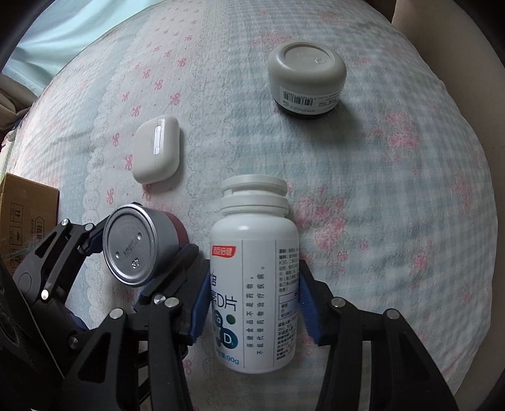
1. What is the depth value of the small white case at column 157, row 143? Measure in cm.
13 cm
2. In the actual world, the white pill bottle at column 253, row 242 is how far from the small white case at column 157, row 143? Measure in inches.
4 in
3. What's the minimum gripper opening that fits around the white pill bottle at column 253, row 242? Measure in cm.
4 cm
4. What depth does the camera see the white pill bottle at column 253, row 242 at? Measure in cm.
9 cm
